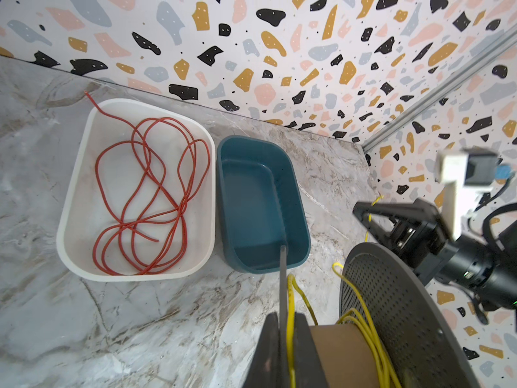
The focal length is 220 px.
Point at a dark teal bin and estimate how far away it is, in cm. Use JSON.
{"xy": [259, 201], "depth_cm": 46.6}
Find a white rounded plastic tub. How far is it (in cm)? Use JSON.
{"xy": [85, 219], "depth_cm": 27.9}
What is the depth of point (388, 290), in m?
0.124
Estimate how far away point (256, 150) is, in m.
0.461
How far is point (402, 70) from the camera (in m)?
0.570
